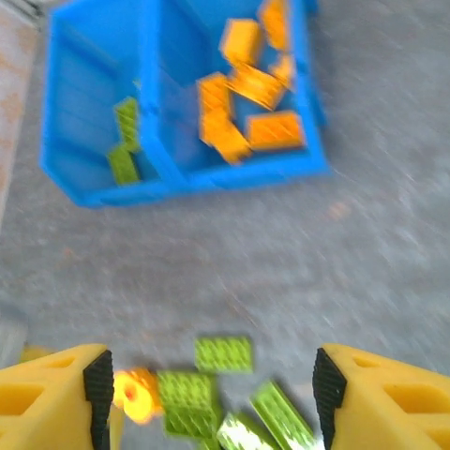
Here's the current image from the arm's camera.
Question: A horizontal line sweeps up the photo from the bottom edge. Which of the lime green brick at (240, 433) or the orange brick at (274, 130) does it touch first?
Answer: The lime green brick

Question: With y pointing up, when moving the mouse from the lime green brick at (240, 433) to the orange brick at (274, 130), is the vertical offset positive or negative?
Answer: Positive

